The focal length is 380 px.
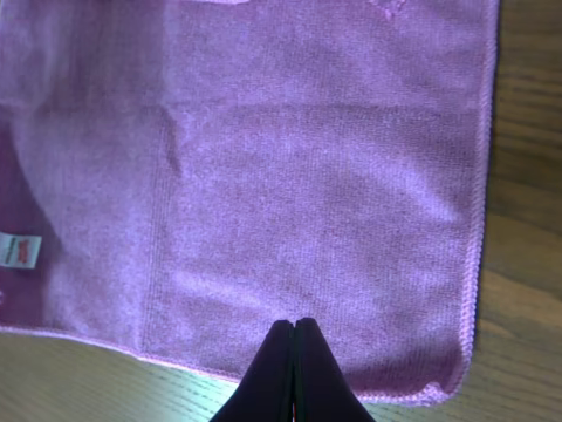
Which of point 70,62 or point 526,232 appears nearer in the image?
point 526,232

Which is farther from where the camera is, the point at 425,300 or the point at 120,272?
the point at 120,272

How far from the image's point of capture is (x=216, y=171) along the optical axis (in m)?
0.21

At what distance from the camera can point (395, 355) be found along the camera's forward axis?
174mm

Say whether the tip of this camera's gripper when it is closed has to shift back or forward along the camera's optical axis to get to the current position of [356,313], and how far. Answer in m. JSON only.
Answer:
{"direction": "forward", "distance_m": 0.086}

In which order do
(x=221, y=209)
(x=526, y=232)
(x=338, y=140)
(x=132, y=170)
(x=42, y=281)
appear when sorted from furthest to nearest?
(x=42, y=281)
(x=132, y=170)
(x=221, y=209)
(x=338, y=140)
(x=526, y=232)

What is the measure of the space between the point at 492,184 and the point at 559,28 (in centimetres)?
7.0

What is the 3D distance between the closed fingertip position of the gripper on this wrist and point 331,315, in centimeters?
9.4

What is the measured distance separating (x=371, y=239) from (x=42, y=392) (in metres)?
0.24

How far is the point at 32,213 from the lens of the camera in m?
0.26

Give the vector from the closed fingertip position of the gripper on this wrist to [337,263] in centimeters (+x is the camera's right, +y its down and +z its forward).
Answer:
(2.6, -0.9, 9.0)

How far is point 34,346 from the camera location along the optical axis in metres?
0.26

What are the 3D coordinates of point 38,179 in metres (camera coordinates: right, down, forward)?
(-0.162, -0.021, 0.255)

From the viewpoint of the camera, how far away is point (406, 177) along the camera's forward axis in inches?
6.83

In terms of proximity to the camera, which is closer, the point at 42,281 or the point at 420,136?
the point at 420,136

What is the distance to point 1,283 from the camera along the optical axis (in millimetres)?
250

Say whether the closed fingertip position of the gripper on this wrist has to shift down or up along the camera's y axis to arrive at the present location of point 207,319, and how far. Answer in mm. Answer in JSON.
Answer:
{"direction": "down", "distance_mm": 25}

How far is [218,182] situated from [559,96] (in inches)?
6.38

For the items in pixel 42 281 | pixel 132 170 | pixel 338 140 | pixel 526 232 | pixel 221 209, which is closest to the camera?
pixel 526 232

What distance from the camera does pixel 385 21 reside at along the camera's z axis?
178 mm

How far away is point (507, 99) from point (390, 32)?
0.200 ft

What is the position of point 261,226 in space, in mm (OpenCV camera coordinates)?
(-10, 8, 198)

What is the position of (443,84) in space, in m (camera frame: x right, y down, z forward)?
(0.074, -0.057, 0.169)

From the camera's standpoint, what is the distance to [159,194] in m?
0.22

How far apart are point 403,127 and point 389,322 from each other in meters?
0.09

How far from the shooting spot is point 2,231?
25.3cm

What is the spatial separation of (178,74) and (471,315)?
196 mm
